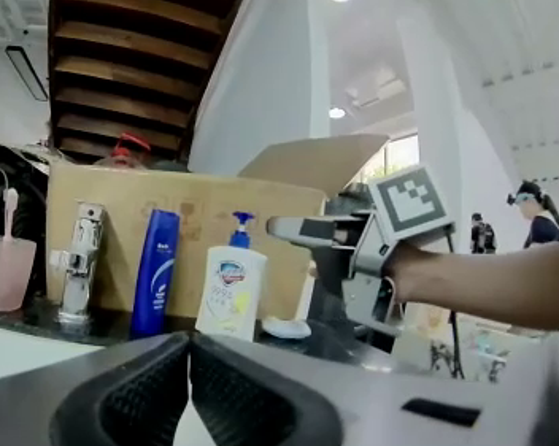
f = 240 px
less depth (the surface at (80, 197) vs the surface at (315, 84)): surface at (80, 197)
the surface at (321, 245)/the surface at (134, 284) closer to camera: surface at (321, 245)
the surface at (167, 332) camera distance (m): 0.319
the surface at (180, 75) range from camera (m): 1.679
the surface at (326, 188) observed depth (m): 0.569
